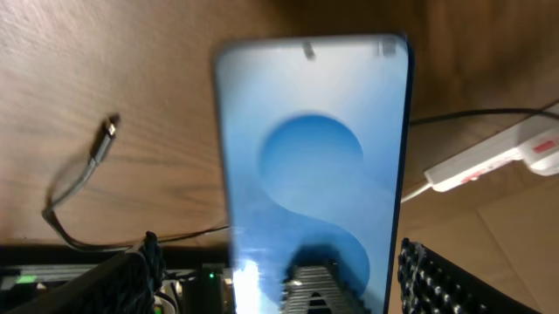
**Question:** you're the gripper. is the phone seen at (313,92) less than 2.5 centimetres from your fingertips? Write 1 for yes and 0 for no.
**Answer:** 0

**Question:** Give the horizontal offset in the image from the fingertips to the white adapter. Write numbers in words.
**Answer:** right: twenty-seven centimetres

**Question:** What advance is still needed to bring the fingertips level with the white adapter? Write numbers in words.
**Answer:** twenty-one centimetres

